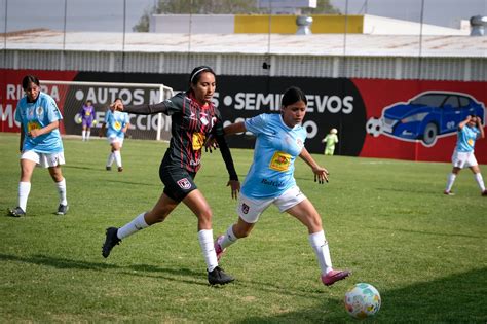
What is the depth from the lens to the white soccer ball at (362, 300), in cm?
702.0
